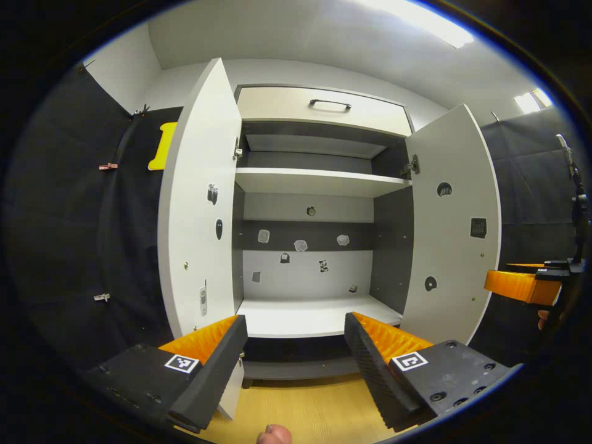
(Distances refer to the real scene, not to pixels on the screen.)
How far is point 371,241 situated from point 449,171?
1.636 feet

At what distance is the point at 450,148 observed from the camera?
0.982ft

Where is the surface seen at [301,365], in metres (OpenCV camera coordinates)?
(0.020, 0.523, 0.473)

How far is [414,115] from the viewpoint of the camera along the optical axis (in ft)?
3.52

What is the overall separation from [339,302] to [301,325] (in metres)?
0.24

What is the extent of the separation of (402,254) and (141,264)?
1069 mm

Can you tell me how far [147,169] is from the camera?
0.72 m

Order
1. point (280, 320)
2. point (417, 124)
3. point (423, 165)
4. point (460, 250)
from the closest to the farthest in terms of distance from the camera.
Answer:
point (460, 250) < point (423, 165) < point (280, 320) < point (417, 124)

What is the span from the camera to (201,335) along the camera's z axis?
101mm

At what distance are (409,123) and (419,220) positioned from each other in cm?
36.7

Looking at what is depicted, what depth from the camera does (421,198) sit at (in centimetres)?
42.8

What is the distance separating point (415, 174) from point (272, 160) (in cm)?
52.5

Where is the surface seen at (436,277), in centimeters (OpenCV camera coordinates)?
(32.1, 14.0, 34.9)

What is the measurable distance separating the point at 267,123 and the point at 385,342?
0.55m

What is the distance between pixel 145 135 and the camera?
2.379 feet

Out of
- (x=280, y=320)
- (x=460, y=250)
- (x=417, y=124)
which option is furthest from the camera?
(x=417, y=124)

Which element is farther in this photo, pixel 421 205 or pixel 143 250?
pixel 143 250

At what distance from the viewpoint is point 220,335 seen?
0.11 meters

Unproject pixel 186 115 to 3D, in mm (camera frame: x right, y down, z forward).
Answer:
(-130, -146, 178)

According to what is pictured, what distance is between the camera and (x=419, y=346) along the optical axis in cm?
7.6

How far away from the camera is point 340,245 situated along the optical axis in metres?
0.76

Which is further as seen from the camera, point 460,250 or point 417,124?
point 417,124

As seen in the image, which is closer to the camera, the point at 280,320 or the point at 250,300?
the point at 280,320
